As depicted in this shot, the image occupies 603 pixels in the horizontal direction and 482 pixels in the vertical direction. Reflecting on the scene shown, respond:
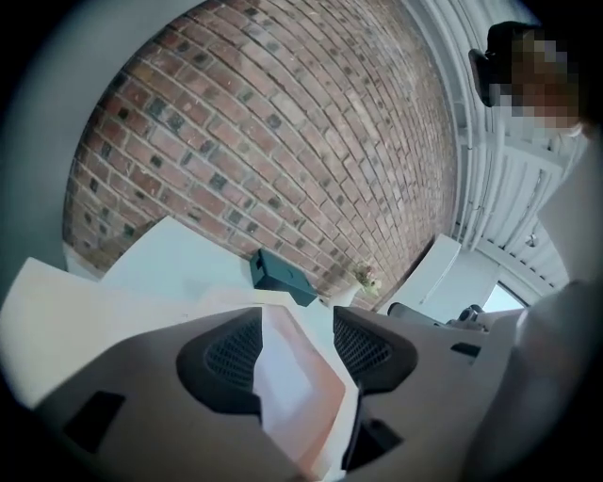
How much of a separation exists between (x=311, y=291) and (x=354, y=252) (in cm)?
38.5

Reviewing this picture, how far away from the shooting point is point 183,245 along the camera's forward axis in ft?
1.038

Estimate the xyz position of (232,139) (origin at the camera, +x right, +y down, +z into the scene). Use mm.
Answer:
(-191, -278, 328)

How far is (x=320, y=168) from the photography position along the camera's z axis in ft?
1.552

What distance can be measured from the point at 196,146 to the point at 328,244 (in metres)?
0.614

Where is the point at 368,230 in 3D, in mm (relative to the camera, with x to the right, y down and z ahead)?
(372, -52, 742)

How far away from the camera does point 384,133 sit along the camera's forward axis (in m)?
0.499

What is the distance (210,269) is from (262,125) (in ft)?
1.400

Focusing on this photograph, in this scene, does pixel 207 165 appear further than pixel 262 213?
No

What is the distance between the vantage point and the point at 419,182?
30.18 inches

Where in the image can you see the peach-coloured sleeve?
[320, 409]

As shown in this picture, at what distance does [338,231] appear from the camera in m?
0.649

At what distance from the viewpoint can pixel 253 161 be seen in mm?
381

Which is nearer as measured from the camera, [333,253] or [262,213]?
[262,213]

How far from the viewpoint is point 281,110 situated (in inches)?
13.16

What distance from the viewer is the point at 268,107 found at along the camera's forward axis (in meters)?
0.318

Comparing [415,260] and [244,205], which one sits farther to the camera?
[415,260]

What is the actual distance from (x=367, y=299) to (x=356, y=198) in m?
1.079
